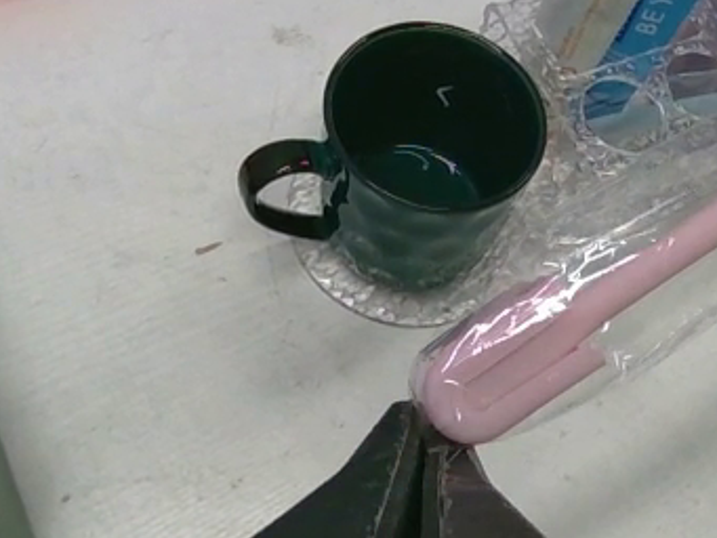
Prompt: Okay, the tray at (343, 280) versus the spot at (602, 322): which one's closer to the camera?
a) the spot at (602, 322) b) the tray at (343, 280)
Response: a)

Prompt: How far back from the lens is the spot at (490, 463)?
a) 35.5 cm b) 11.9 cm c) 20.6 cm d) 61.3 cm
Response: a)

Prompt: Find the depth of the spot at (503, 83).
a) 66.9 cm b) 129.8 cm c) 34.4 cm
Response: c)

